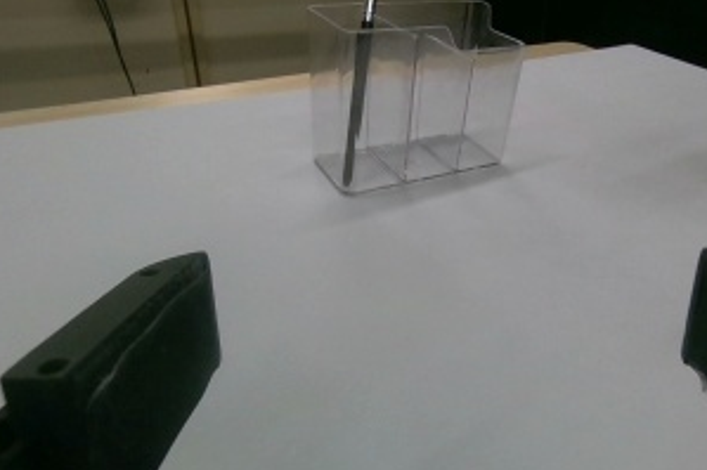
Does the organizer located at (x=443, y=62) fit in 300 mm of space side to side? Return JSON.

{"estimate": true}

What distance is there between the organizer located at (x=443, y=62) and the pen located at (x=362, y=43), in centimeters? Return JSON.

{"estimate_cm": 5.4}

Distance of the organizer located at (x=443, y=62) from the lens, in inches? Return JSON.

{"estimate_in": 11.8}

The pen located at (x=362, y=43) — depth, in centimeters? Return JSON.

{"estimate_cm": 26.8}

